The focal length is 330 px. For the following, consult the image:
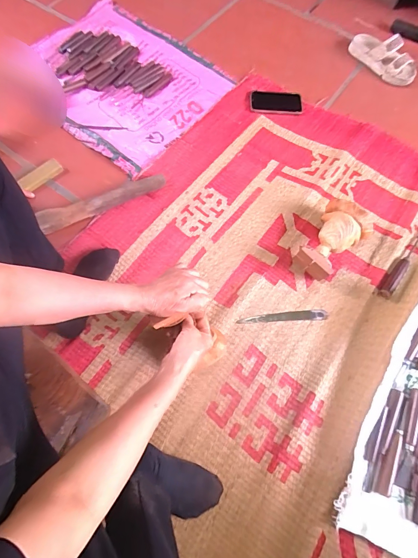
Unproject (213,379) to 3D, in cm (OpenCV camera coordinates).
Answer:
(0.4, 19.9, 67.6)

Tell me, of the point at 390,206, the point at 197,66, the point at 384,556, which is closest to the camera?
the point at 384,556

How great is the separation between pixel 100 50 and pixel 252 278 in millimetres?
814

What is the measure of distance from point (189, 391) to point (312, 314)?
0.308 metres

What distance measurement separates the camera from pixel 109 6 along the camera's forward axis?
37.12 inches

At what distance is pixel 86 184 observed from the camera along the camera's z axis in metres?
0.804

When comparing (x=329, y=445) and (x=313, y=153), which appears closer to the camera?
(x=329, y=445)

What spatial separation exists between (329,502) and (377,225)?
588mm

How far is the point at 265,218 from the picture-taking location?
80.6 cm

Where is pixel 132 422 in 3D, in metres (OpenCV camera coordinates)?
(-0.100, 0.180, 0.421)

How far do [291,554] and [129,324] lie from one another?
0.482 metres

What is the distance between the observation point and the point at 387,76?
97.4 cm

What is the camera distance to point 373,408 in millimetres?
658

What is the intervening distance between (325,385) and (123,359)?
40.5cm

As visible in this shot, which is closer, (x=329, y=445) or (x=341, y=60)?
(x=329, y=445)

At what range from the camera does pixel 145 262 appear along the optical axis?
0.746 m

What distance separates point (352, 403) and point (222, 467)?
0.280m

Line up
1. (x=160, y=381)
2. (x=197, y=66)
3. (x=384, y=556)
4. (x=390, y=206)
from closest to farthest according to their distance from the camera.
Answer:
(x=160, y=381) < (x=384, y=556) < (x=390, y=206) < (x=197, y=66)

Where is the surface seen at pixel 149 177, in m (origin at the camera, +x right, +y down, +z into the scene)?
(-0.150, -0.254, 0.783)

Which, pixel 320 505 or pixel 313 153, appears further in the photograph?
pixel 313 153

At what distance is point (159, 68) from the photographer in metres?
0.914

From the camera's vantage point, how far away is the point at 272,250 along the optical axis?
0.780 meters

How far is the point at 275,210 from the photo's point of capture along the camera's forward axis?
0.816m
